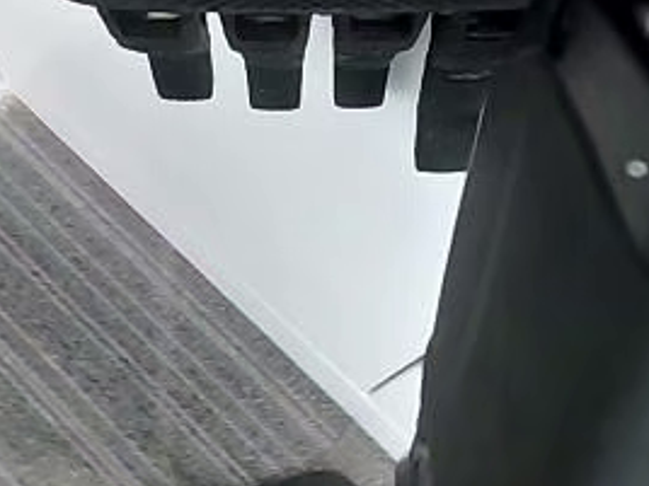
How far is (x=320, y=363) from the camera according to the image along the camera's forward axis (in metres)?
0.557

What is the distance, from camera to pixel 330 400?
0.621m

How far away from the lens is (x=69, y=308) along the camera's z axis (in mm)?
611

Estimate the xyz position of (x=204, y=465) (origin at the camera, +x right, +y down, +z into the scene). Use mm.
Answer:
(-95, 176, 594)

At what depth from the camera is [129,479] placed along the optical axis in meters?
0.584

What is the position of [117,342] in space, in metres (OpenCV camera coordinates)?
(-0.171, 0.081, 0.608)

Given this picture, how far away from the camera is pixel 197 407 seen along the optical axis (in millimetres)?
604

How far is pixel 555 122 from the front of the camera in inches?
2.00

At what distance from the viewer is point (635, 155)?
0.045 meters

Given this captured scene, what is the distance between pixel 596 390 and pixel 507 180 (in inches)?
0.65

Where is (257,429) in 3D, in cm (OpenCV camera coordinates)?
(-5.4, 15.1, 60.7)

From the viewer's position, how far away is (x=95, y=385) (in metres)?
0.597

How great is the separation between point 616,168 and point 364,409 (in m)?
0.542

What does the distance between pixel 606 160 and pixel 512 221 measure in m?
0.011

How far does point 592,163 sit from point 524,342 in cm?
1.6

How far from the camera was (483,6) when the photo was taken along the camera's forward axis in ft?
0.234

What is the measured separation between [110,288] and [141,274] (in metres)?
0.028
